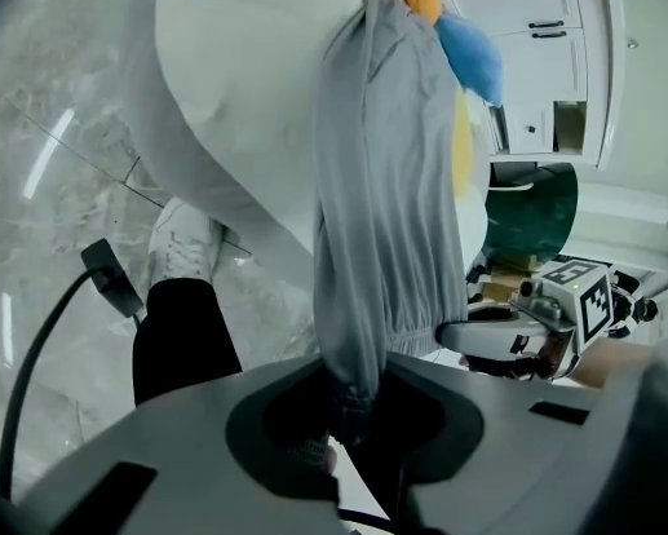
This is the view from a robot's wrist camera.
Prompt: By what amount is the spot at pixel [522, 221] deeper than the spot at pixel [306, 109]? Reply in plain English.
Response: Depth-wise, the spot at pixel [522, 221] exceeds the spot at pixel [306, 109] by 837mm.

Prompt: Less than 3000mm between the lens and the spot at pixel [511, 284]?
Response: Yes.

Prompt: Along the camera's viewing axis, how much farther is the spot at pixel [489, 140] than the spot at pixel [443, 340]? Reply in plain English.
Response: The spot at pixel [489, 140] is more remote from the camera than the spot at pixel [443, 340] by 530mm.

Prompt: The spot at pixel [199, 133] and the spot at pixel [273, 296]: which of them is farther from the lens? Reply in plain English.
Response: Of the spot at pixel [199, 133] and the spot at pixel [273, 296], the one sitting further away is the spot at pixel [273, 296].

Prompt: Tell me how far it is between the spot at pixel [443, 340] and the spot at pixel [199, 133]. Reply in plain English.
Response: The Euclidean distance from the spot at pixel [443, 340] to the spot at pixel [199, 133] measures 255mm.

